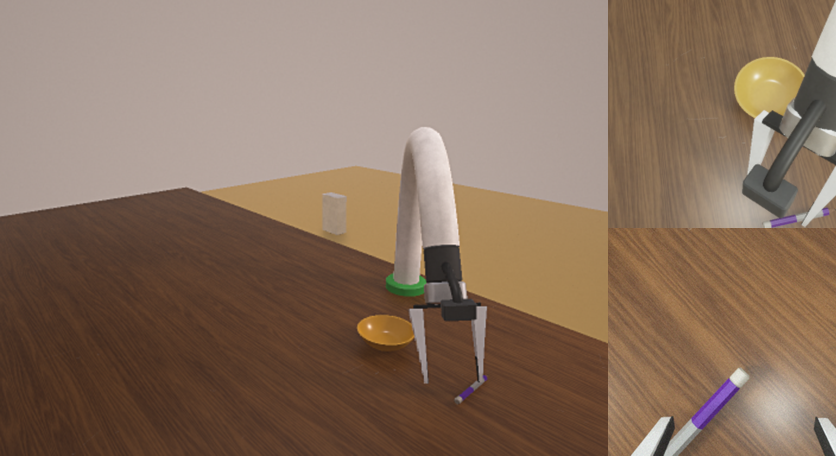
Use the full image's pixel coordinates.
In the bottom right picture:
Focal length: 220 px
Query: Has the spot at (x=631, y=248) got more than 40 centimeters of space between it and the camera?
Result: no
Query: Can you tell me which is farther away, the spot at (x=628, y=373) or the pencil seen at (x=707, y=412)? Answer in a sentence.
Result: Comparing the spot at (x=628, y=373) with the pencil seen at (x=707, y=412), the object at greater depth is the spot at (x=628, y=373).
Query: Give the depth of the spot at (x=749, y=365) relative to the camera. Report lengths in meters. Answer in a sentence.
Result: The estimated depth of the spot at (x=749, y=365) from the camera is 0.135 meters.
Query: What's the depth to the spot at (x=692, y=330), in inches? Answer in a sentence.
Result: The range from the camera to the spot at (x=692, y=330) is 5.7 inches.
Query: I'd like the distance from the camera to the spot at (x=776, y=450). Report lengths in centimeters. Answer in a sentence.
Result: The spot at (x=776, y=450) is at a depth of 12.5 centimeters.
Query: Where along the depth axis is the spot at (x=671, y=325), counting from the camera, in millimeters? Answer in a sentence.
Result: In camera coordinates, the spot at (x=671, y=325) has a depth of 147 millimeters.
